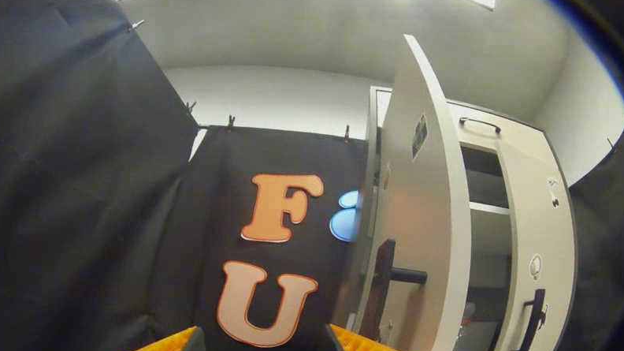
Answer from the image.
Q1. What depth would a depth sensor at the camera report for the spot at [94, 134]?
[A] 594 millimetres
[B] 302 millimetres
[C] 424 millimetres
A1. C

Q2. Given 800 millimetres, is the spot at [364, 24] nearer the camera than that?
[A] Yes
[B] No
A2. B

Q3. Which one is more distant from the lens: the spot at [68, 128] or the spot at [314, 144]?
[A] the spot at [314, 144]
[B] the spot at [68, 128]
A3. A

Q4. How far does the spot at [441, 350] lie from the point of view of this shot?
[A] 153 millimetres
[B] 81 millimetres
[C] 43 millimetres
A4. B

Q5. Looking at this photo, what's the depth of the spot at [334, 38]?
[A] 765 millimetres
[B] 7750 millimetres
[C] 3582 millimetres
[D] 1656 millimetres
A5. D

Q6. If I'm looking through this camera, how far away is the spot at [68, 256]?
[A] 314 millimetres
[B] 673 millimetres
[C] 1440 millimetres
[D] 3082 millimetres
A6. A

